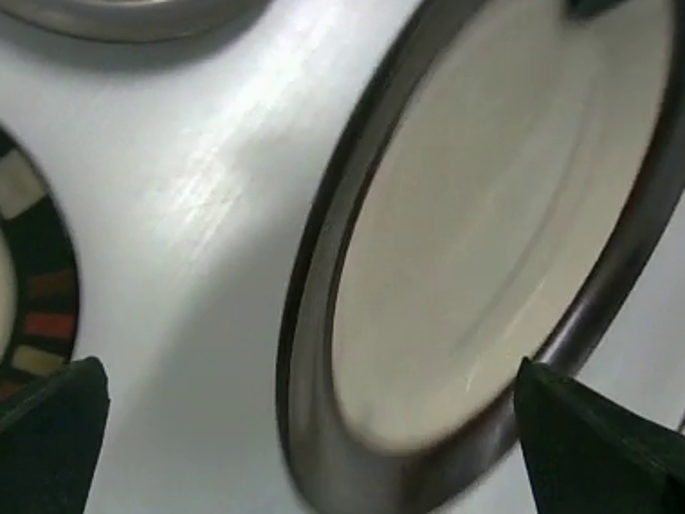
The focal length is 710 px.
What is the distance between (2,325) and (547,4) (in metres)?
0.29

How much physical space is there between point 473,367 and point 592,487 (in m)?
0.15

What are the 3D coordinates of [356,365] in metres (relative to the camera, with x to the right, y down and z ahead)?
(0.004, 0.031, 0.200)

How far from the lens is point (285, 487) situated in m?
0.39

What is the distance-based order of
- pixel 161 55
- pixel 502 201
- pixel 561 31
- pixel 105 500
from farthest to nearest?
pixel 161 55 → pixel 105 500 → pixel 502 201 → pixel 561 31

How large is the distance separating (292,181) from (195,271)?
7.4 cm

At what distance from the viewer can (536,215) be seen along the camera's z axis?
0.26 m

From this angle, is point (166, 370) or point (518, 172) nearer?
point (518, 172)

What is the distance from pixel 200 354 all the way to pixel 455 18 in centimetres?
25.7

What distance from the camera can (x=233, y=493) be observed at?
0.38m

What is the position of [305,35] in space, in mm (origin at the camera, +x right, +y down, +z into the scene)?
(-21, -126, 409)

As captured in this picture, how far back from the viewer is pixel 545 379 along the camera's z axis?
13.1cm

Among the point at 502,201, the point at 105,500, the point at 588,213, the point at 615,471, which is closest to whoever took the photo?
the point at 615,471

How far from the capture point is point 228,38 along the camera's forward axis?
15.63 inches

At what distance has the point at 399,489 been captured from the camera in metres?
0.23

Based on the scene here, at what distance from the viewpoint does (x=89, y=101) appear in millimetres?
374

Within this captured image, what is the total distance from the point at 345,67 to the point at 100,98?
13.8cm

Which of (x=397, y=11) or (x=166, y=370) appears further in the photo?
(x=397, y=11)

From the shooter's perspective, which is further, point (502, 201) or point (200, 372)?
point (200, 372)

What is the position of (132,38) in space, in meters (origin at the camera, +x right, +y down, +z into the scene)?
(-0.106, -0.110, 0.362)

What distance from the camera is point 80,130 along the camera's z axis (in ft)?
1.22

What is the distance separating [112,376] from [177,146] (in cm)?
12.7

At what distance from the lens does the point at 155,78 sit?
1.262 feet
